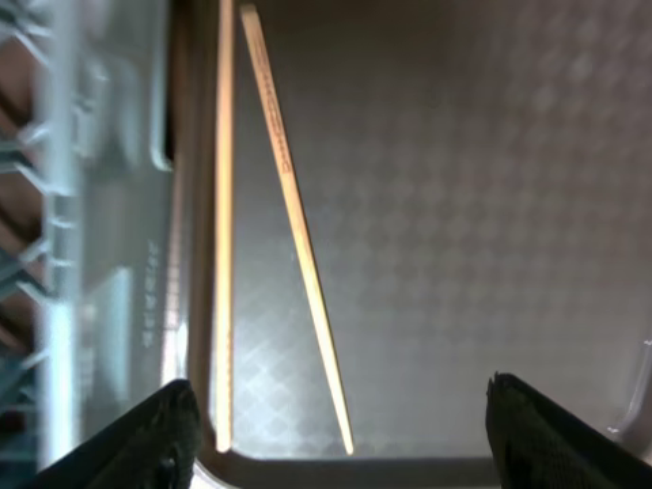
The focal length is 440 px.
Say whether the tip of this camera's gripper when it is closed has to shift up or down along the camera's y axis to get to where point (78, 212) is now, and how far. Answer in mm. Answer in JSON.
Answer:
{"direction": "up", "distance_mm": 42}

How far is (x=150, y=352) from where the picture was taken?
0.199 m

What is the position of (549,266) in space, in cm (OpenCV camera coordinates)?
(13.0, 1.3, 25.2)

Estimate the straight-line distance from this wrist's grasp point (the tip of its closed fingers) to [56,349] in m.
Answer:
0.086

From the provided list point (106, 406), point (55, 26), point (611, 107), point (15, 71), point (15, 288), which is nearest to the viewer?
point (55, 26)

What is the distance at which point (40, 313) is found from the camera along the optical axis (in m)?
0.218

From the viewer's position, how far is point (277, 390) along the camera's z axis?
9.78 inches

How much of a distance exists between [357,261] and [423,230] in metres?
0.039

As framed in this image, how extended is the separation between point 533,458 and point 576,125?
214 millimetres

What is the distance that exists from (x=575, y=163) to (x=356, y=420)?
19.2 cm

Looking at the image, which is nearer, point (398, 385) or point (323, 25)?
point (323, 25)

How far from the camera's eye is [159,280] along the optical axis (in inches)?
7.98

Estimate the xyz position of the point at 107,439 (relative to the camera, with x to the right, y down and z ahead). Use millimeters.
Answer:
(-32, 29, 65)

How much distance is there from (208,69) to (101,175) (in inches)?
3.46

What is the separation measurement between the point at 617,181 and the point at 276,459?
0.835 feet

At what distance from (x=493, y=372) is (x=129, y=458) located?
0.800 ft

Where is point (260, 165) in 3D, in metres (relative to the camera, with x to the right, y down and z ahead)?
(-0.032, -0.039, 0.218)

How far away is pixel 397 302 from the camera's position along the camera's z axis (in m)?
0.246

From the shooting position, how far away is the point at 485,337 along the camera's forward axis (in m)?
0.259

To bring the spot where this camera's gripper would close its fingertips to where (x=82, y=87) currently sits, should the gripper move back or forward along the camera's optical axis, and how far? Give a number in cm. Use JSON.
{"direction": "forward", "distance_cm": 1.8}

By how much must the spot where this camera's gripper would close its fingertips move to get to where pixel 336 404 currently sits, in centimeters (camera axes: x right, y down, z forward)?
(0.5, 5.9, 16.1)

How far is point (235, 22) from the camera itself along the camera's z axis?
0.198 metres

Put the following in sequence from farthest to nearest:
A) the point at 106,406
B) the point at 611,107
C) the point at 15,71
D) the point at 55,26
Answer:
the point at 611,107, the point at 15,71, the point at 106,406, the point at 55,26

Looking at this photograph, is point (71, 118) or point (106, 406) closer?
point (71, 118)

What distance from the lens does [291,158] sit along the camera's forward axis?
0.219m

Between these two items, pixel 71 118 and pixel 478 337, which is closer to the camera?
pixel 71 118

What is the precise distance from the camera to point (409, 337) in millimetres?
252
